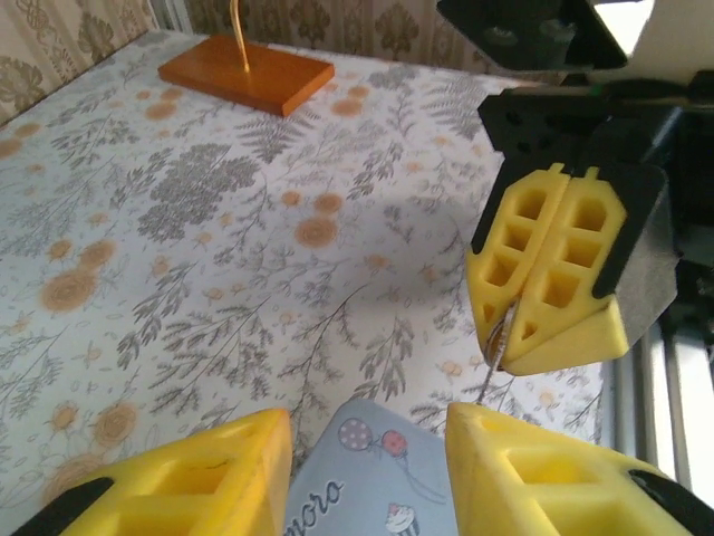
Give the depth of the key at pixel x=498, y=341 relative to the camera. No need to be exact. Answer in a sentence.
Its depth is about 14 centimetres.
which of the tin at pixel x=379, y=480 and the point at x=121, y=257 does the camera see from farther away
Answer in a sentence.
My answer is the point at x=121, y=257.
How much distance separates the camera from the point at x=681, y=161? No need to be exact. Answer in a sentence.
It's roughly 13 centimetres from the lens.
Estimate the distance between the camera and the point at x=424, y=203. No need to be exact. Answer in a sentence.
It's about 43 centimetres away.
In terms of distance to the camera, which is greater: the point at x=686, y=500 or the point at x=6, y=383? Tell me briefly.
The point at x=6, y=383, I'd say.
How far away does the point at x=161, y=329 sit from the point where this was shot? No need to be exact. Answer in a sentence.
That's 34 centimetres.
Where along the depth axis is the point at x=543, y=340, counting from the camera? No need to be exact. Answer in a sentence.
I'd say 13 centimetres.
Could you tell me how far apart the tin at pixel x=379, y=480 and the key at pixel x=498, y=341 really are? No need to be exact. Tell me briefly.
Around 10 centimetres.
